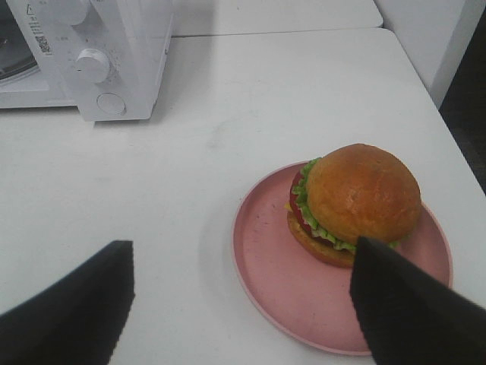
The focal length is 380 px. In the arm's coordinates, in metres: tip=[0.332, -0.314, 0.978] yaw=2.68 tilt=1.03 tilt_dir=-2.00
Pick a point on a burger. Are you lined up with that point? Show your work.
Burger: pixel (355, 204)
Spot straight below the gripper: below the picture
Error right in the picture ≈ 0.094 m
Error up in the picture ≈ 0.124 m
Picture right, in the arm's axes = (cos(yaw), sin(yaw)) = (cos(2.68), sin(2.68)) = (-0.895, 0.445)
Picture up, in the arm's axes = (-sin(yaw), cos(yaw)) = (-0.445, -0.895)
Move = error right * picture right + error up * picture up = 0.094 * (-0.895, 0.445) + 0.124 * (-0.445, -0.895) = (-0.139, -0.069) m
New position = tip + move = (0.332, -0.314) + (-0.139, -0.069) = (0.193, -0.383) m
Distance to move = sqrt((-0.139)^2 + (-0.069)^2) = 0.155 m
Lined up (within 0.02 m)? 0.155 >= 0.02, so no
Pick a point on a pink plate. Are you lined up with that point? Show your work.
Pink plate: pixel (266, 266)
Spot straight below the gripper: below the picture
Error right in the picture ≈ 0.022 m
Error up in the picture ≈ 0.107 m
Picture right, in the arm's axes = (cos(yaw), sin(yaw)) = (cos(2.68), sin(2.68)) = (-0.895, 0.445)
Picture up, in the arm's axes = (-sin(yaw), cos(yaw)) = (-0.445, -0.895)
Move = error right * picture right + error up * picture up = 0.022 * (-0.895, 0.445) + 0.107 * (-0.445, -0.895) = (-0.067, -0.086) m
New position = tip + move = (0.332, -0.314) + (-0.067, -0.086) = (0.265, -0.400) m
Distance to move = sqrt((-0.067)^2 + (-0.086)^2) = 0.109 m
Lined up (within 0.02 m)? 0.109 >= 0.02, so no
